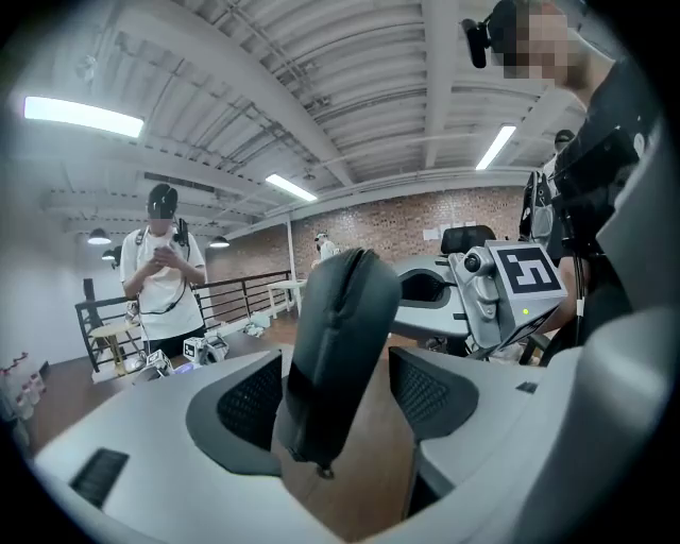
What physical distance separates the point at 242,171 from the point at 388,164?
2.930 m

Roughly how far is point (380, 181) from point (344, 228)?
1400mm

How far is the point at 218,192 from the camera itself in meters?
2.883

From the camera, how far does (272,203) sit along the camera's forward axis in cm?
361.6

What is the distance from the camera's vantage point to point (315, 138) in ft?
5.613

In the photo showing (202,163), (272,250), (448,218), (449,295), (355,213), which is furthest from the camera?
(272,250)

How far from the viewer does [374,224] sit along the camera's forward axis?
3.580 metres

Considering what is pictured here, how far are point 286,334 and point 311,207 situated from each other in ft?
10.319

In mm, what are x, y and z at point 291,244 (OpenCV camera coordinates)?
(-1205, -592, 4348)

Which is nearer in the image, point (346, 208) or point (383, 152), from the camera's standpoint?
point (383, 152)

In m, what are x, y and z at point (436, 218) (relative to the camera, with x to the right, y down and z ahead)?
(2.156, -1.023, 3.020)

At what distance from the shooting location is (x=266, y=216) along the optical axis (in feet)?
14.704

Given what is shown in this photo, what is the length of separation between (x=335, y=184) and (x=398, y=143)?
216.8 centimetres

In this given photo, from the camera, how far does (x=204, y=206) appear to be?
11.567 ft

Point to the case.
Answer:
(341, 341)

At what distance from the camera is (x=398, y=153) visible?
2.551m

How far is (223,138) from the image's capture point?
162.7 centimetres

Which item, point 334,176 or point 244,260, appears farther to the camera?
point 244,260
